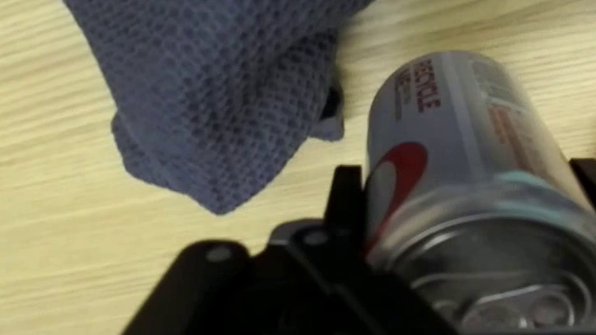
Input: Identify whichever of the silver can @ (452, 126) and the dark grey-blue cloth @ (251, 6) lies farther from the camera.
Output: The dark grey-blue cloth, I'd say.
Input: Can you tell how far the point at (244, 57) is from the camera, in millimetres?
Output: About 193 millimetres.
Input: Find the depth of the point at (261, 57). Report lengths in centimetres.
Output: Looks like 19.6 centimetres.
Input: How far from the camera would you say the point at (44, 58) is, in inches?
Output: 11.5 inches.
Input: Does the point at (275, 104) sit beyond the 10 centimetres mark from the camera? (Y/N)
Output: Y
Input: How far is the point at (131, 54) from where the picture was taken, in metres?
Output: The point at (131, 54) sits about 0.207 metres away.
